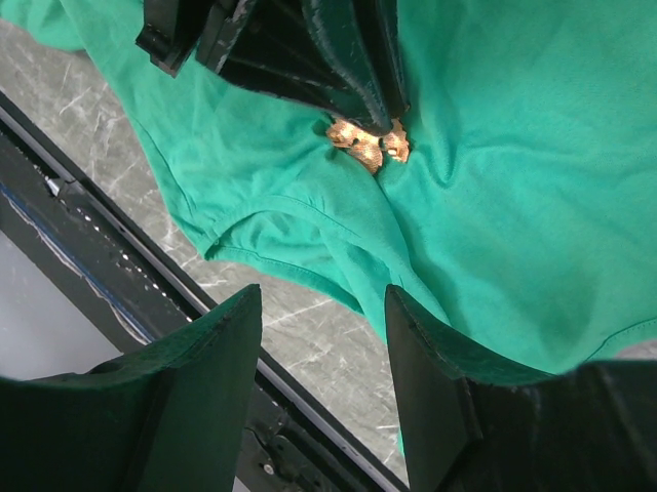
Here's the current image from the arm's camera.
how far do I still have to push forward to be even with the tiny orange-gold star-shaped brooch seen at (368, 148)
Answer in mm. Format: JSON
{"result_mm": 89}

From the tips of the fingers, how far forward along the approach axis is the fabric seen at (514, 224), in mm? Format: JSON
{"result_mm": 44}

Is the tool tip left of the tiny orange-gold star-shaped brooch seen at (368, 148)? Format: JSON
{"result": true}

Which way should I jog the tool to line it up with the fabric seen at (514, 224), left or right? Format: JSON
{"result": "right"}

